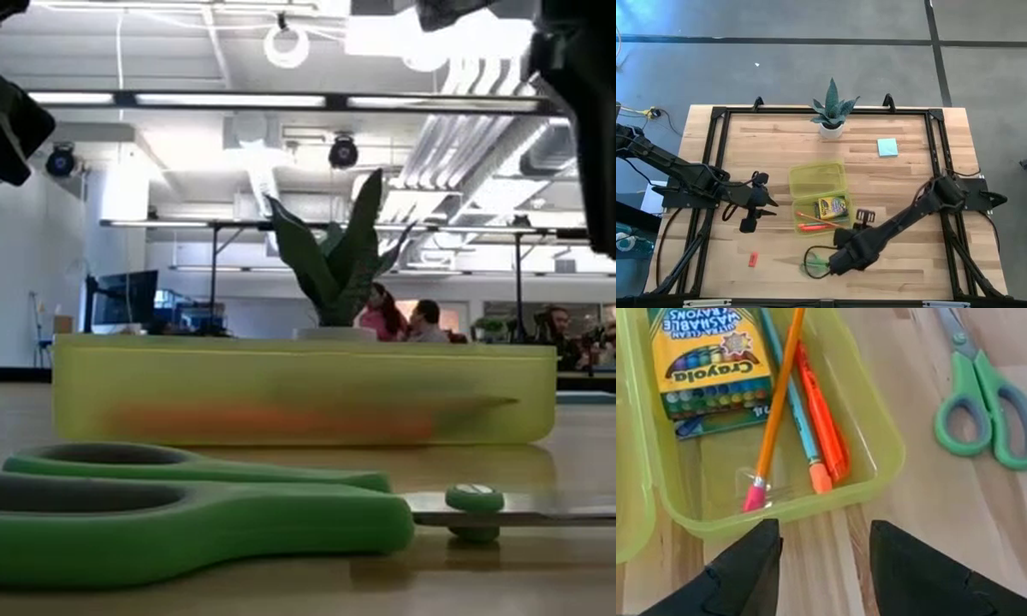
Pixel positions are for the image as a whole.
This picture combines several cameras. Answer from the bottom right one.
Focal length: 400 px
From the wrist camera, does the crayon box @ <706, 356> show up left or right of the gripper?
It's left for the crayon box @ <706, 356>.

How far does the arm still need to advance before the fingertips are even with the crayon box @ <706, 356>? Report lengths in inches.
6.8 in in the pointing direction.

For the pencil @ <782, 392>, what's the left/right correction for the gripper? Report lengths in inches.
0.8 in to the left, approximately.

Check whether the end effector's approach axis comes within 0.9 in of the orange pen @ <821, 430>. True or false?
True

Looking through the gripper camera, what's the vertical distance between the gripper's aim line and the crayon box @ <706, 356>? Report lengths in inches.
That's 1.4 in up, gripper frame.

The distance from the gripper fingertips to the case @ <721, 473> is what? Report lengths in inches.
Around 6.0 in, I'd say.

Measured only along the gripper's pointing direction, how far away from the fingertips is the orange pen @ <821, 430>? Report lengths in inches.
6.1 in more.

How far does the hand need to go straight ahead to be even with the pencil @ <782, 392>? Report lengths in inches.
6.8 in forward.

